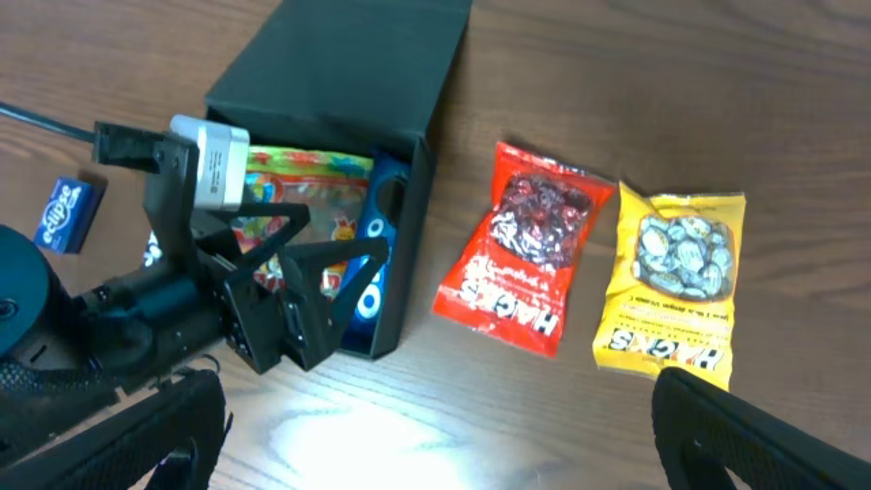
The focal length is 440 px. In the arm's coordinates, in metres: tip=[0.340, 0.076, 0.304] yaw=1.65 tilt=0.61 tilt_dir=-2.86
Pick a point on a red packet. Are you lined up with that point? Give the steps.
Red packet: pixel (504, 290)
Spot straight below the gripper: (479, 339)
Offset right in the picture ≈ 0.023 m
Offset up in the picture ≈ 0.043 m
Picture right, in the arm's axes = (cos(yaw), sin(yaw)) = (cos(1.65), sin(1.65)) = (-0.079, 0.997)
Picture up, in the arm's axes = (-sin(yaw), cos(yaw)) = (-0.997, -0.079)
Move = offset right × picture right + offset up × picture up = 0.023 × (-0.079, 0.997) + 0.043 × (-0.997, -0.079) = (-0.045, 0.020) m
Goal = tip + move = (0.340, 0.076) + (-0.045, 0.020) = (0.295, 0.096) m
Distance to move = √((-0.045)² + 0.020²) = 0.049 m
Lined up (within 0.02 m)? 0.049 ≥ 0.02, so no
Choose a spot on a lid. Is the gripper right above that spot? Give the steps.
Lid: pixel (346, 60)
Spot straight below the gripper: (479, 339)
Offset right in the picture ≈ -0.118 m
Offset up in the picture ≈ 0.252 m
Picture right, in the arm's axes = (cos(yaw), sin(yaw)) = (cos(1.65), sin(1.65)) = (-0.079, 0.997)
Picture up, in the arm's axes = (-sin(yaw), cos(yaw)) = (-0.997, -0.079)
Move = offset right × picture right + offset up × picture up = -0.118 × (-0.079, 0.997) + 0.252 × (-0.997, -0.079) = (-0.242, -0.138) m
Goal = tip + move = (0.340, 0.076) + (-0.242, -0.138) = (0.098, -0.062) m
Distance to move = √((-0.242)² + (-0.138)²) = 0.279 m
Lined up (within 0.02 m)? 0.279 ≥ 0.02, so no
